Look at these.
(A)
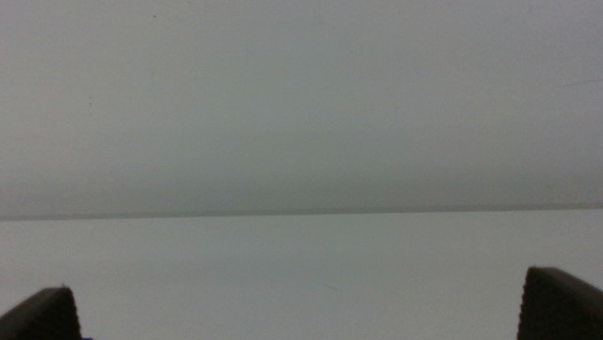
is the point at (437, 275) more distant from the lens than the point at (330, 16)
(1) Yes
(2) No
(2)

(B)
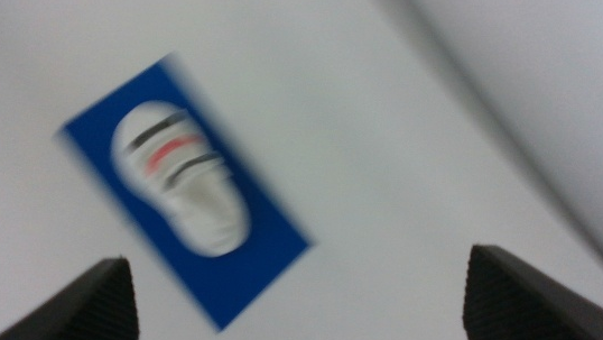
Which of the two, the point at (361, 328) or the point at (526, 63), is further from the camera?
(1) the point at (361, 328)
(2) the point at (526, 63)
(2)

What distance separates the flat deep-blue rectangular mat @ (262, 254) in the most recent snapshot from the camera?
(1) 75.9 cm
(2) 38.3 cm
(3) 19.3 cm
(2)

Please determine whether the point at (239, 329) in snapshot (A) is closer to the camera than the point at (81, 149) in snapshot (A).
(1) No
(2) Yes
(2)

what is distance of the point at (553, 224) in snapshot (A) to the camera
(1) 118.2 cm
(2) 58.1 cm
(2)

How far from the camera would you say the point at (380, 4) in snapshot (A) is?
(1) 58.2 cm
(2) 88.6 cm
(1)

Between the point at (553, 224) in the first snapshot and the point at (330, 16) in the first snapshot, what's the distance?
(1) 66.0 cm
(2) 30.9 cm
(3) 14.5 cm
(2)

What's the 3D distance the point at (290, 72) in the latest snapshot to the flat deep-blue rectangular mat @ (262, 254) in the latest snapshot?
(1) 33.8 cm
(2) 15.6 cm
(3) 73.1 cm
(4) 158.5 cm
(2)

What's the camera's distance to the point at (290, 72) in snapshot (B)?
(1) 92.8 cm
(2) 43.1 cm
(2)

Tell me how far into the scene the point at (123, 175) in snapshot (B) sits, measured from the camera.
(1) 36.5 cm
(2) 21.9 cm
(1)

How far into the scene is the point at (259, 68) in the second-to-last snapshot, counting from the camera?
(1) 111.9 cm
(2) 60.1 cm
(2)

